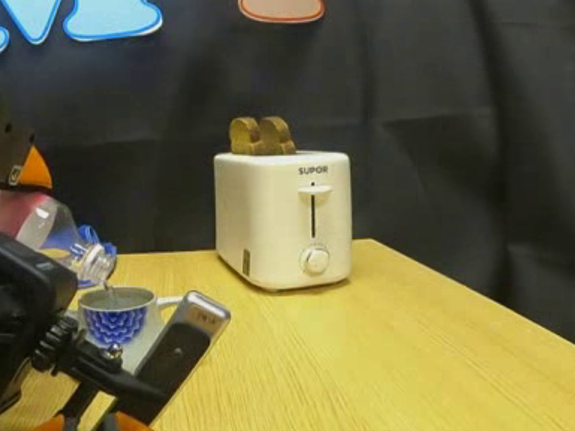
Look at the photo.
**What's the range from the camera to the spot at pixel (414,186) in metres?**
0.806 metres

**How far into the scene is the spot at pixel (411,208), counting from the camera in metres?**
0.812 metres

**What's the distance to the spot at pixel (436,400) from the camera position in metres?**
0.302 metres

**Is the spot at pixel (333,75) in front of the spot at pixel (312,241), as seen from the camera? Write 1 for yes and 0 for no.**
0

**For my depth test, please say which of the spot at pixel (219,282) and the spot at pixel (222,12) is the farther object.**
the spot at pixel (222,12)

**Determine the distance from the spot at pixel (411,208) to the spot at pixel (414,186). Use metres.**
0.042 metres

